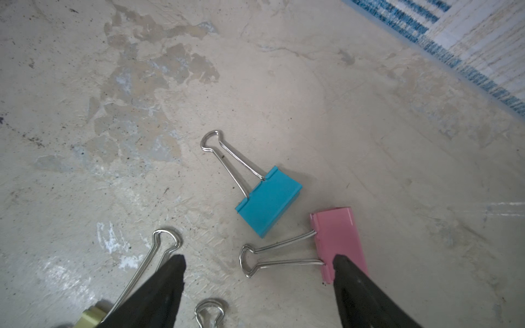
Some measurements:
In this wrist-cam shot, is the pink clip at (338, 238) right of the fingers? Reply YES or NO.
YES
How far is the teal clip at (268, 201) from the end effector fingertips? (in m) Digits only.
0.060
What forward advance puts the fingertips level with the pink clip at (338, 238)? (in m) Digits only.
0.045
